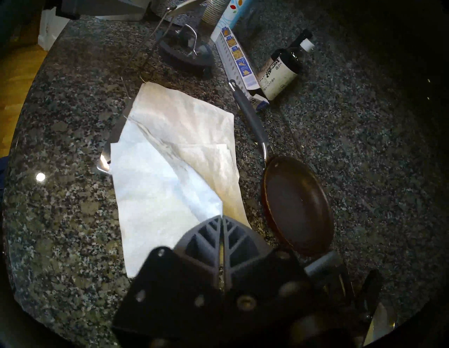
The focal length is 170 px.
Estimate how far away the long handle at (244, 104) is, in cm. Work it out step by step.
Real size: about 15.9 cm
Edge pixels: (232, 79), (266, 147)
Size in pixels = sqrt((266 - 232)^2 + (147 - 79)^2) = 76 px
Depth = focal length * real size / size in pixels = 170 * 15.9 / 76 = 35.6 cm
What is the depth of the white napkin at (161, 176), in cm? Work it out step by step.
Real size: about 17.2 cm
Edge pixels: (113, 183), (236, 166)
Size in pixels = sqrt((236 - 113)^2 + (183 - 166)^2) = 124 px
Depth = focal length * real size / size in pixels = 170 * 17.2 / 124 = 23.6 cm
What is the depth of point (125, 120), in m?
0.244
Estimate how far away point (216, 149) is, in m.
0.271
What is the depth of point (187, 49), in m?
0.431
